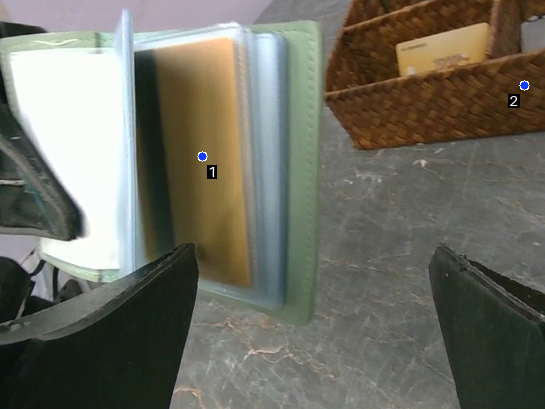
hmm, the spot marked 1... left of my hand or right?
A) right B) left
B)
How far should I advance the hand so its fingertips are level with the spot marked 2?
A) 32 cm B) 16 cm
B)
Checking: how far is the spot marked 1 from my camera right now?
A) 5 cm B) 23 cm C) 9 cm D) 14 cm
D)
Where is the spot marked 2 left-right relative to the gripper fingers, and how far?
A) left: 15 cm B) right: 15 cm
B)
